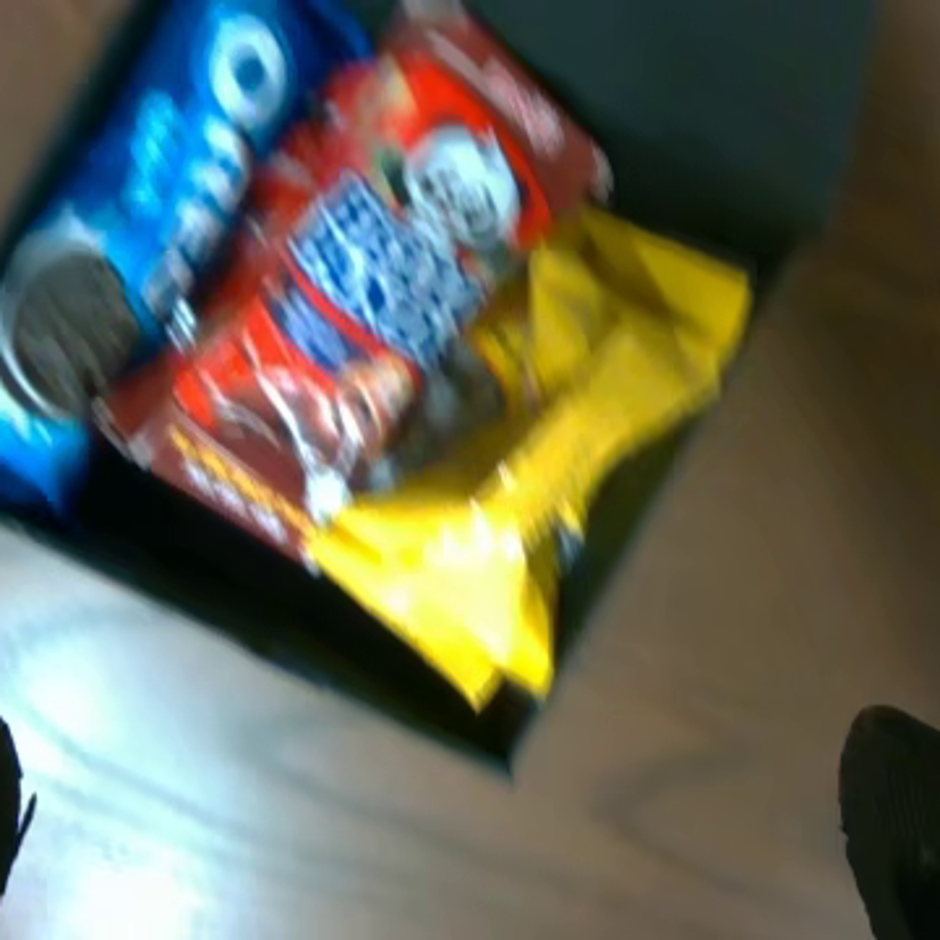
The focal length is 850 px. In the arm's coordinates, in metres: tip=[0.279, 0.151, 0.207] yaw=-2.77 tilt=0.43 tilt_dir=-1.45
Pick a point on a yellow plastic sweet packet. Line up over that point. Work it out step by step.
Yellow plastic sweet packet: pixel (437, 549)
Going straight down, the gripper lands at: (362, 596)
Gap right in the image: about 0.018 m
Gap up in the image: about 0.013 m
Image right, in the arm's axes = (cos(yaw), sin(yaw)) = (cos(-2.77), sin(-2.77)) = (-0.932, -0.363)
Image up, in the arm's axes = (-sin(yaw), cos(yaw)) = (0.363, -0.932)
Move = gap right * image right + gap up * image up = 0.018 * (-0.932, -0.363) + 0.013 * (0.363, -0.932) = (-0.012, -0.019) m
Goal = tip + move = (0.279, 0.151) + (-0.012, -0.019) = (0.267, 0.132) m
Distance to move = sqrt((-0.012)^2 + (-0.019)^2) = 0.022 m
Already lined up (within 0.02 m)? 0.022 >= 0.02, so no
